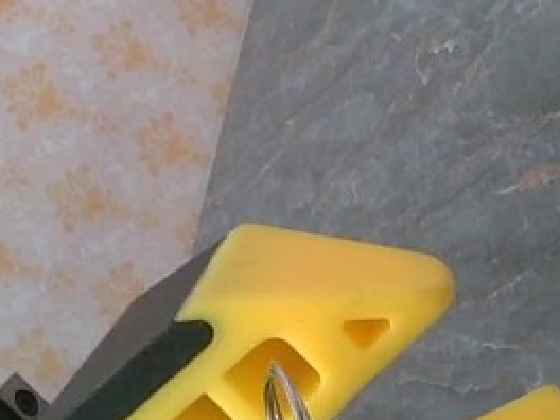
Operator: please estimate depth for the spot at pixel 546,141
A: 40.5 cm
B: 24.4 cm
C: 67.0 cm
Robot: A: 40.5 cm
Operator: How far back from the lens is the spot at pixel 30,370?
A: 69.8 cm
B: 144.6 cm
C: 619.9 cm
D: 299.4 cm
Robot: A: 69.8 cm
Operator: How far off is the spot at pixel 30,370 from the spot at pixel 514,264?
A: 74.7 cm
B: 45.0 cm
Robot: B: 45.0 cm
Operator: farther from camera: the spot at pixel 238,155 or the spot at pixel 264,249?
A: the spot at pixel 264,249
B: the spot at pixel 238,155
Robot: B: the spot at pixel 238,155
